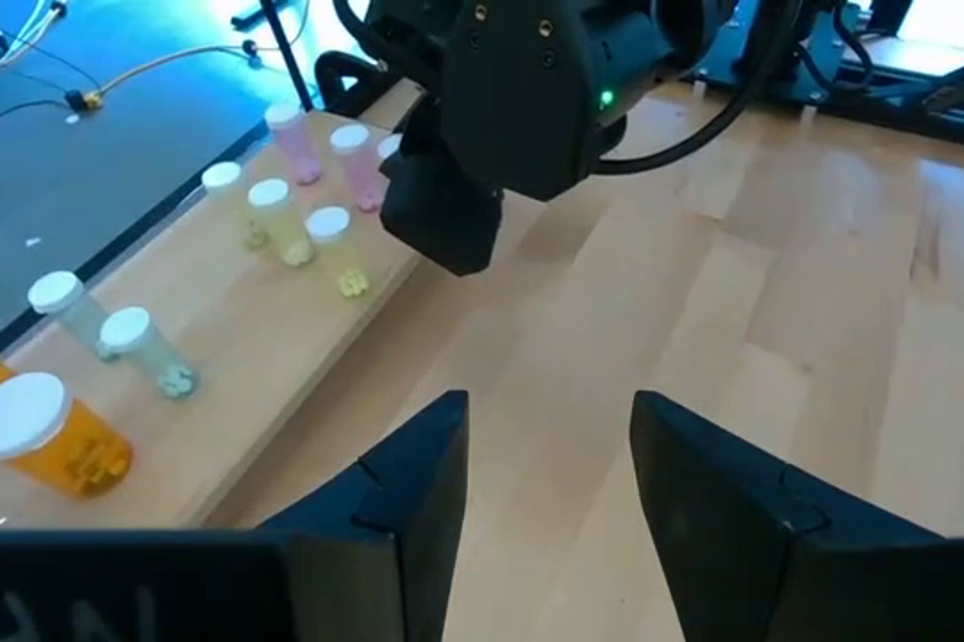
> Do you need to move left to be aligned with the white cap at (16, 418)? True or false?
true
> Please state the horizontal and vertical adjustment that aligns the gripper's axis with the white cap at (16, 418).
Left 0.241 meters and down 0.080 meters.
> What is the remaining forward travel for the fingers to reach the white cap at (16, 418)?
About 0.145 meters.
